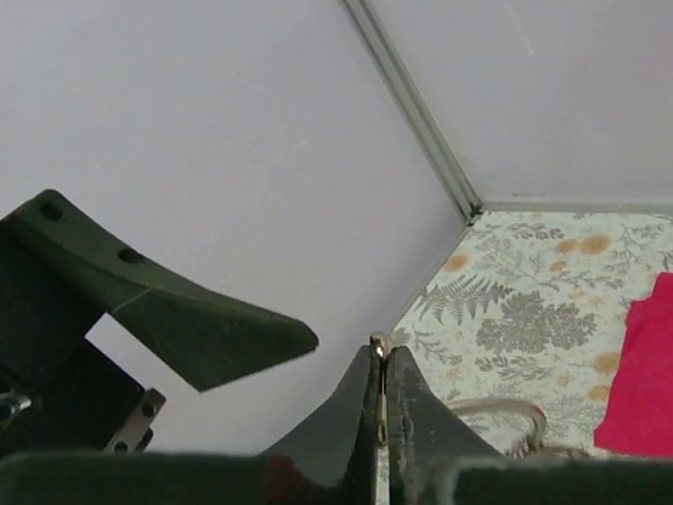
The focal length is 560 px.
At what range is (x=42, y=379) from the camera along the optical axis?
0.203 metres

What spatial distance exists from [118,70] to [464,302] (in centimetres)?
51.6

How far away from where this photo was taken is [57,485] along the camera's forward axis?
0.034 meters

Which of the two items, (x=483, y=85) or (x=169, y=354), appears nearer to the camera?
(x=169, y=354)

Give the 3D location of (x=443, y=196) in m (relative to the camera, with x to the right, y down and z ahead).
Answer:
(0.185, -0.095, 0.961)

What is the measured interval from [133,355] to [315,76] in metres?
0.443

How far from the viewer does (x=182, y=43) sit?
0.700 m

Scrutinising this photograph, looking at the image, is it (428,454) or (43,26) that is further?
(43,26)

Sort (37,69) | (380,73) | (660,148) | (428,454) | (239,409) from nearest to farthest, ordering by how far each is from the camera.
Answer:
(428,454) → (37,69) → (660,148) → (239,409) → (380,73)

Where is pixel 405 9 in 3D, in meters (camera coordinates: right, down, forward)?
(0.097, -0.332, 0.782)

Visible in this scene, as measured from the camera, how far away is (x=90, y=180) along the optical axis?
0.654 metres

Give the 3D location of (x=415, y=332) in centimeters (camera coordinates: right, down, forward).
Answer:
(11.4, 11.5, 78.8)

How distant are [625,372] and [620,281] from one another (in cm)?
15.3

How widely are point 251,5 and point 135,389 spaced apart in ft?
2.065

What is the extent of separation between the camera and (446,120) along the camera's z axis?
885 mm

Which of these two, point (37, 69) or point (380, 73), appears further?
point (380, 73)

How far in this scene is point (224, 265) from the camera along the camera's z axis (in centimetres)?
74.8

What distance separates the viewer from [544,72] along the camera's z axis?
70.4 cm

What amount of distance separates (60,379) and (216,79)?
576 mm

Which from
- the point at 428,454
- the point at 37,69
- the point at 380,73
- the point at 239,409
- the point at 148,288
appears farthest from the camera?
the point at 380,73

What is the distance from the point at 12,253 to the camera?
215 millimetres

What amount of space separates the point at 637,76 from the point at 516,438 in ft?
1.414

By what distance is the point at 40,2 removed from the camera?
24.32 inches
